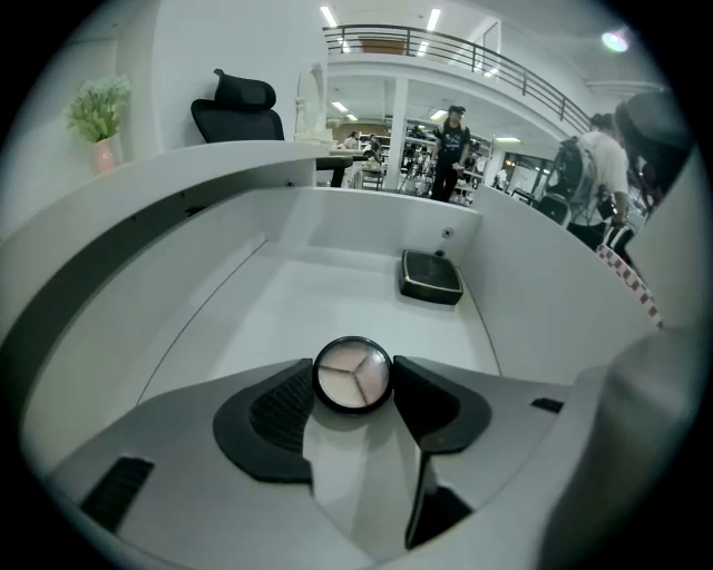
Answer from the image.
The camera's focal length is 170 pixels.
Please compute the straight-line distance between pixel (244, 292) and pixel (286, 396). Answer in cm. -> 13.4
Do you have the round compact in sight? Write 1 for yes and 0 for no. -> 1
